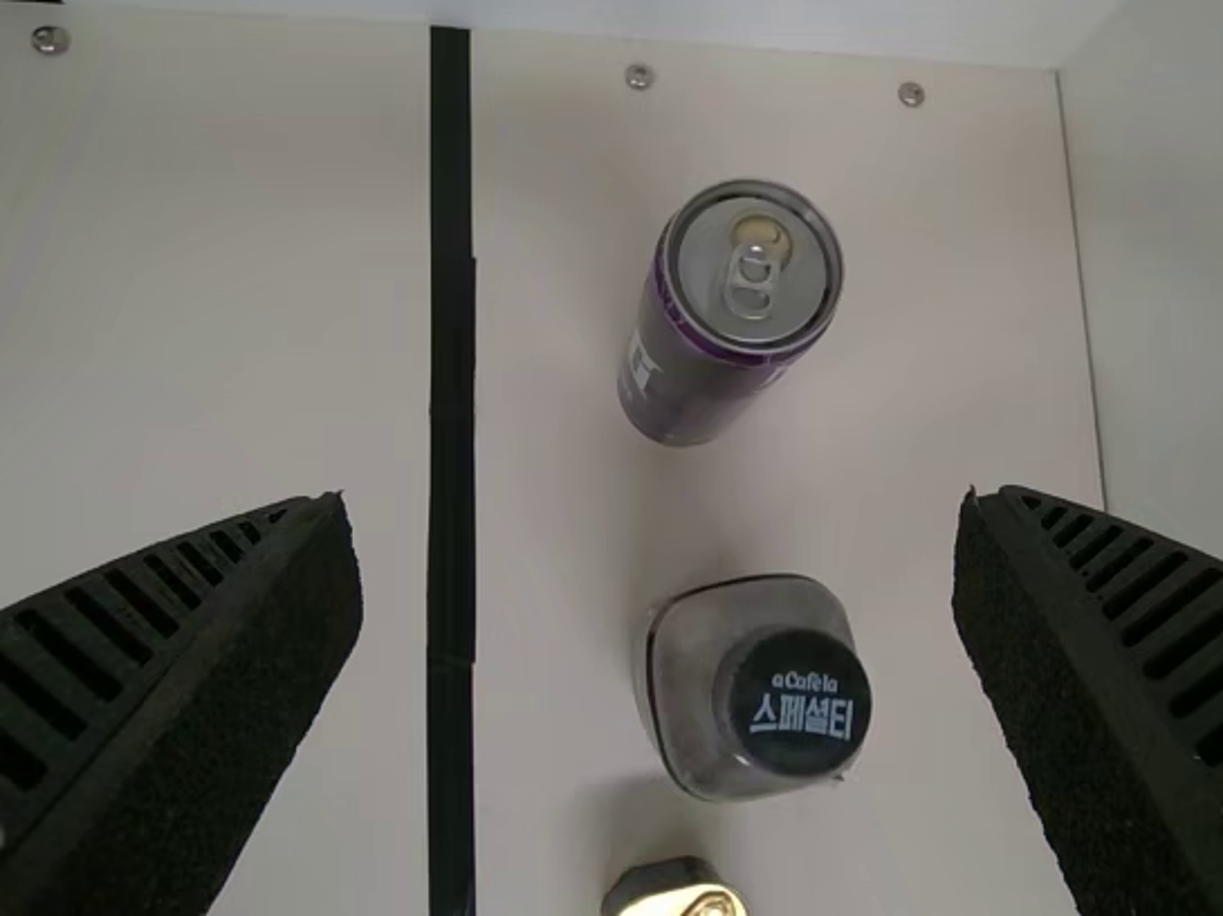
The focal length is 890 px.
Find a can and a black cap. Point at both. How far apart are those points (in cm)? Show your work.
Can: at (746, 279), depth ≈ 25.8 cm
Black cap: at (799, 697), depth ≈ 22.7 cm
Offset in the image plane ≈ 11.4 cm
Depth offset = 25.8 − 22.7 = 3.1 cm
Straight-line distance = √(offset in the image plane² + depth offset²) = √(11.4² + 3.1²) = 11.8 cm
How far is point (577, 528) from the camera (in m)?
0.386
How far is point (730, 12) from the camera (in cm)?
41.3
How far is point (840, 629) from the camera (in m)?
0.258
